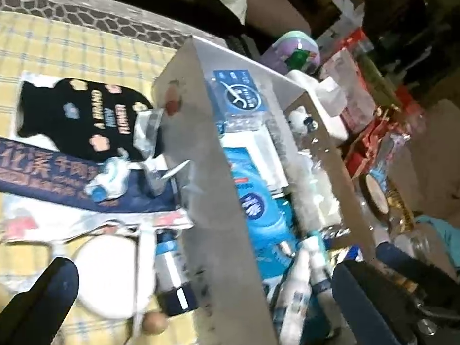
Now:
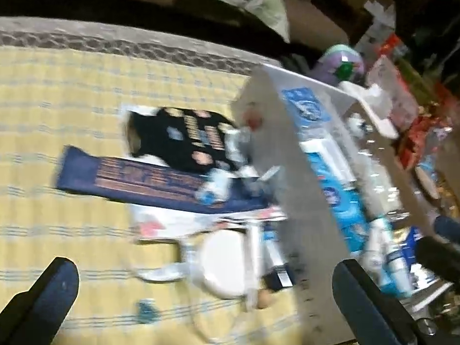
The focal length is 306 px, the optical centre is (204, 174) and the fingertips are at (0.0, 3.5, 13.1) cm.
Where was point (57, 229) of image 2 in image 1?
out of view
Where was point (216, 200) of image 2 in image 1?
[108, 197]
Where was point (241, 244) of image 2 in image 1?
[133, 254]
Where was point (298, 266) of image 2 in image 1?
[203, 287]
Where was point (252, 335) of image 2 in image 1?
out of view
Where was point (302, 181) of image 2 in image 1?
[217, 183]
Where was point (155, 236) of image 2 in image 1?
[23, 237]
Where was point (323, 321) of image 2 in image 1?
out of view
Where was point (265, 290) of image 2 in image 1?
[158, 313]
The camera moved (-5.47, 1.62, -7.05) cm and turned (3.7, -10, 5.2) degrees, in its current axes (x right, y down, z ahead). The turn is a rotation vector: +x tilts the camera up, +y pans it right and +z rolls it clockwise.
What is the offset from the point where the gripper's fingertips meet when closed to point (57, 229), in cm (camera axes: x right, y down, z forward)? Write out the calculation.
Match in image 1: out of view, so can't triangulate
Depth by eye ≈ 28.5 cm
Right of the camera ≈ -15.2 cm
Down from the camera ≈ 5.6 cm
Offset = (right, down, depth) - fingertips = (-15.2, 5.6, 28.5) - (0.0, 3.5, 13.1) = (-15.2, 2.1, 15.4) cm
Would closing now pinch that exact spot? no
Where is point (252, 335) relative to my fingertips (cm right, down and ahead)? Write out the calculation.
Match in image 1: out of view, so can't triangulate
Depth by eye ≈ 30.2 cm
Right of the camera ≈ 5.3 cm
Down from the camera ≈ 17.9 cm
Offset = (right, down, depth) - fingertips = (5.3, 17.9, 30.2) - (0.0, 3.5, 13.1) = (5.3, 14.4, 17.1) cm
Would closing now pinch that exact spot? no
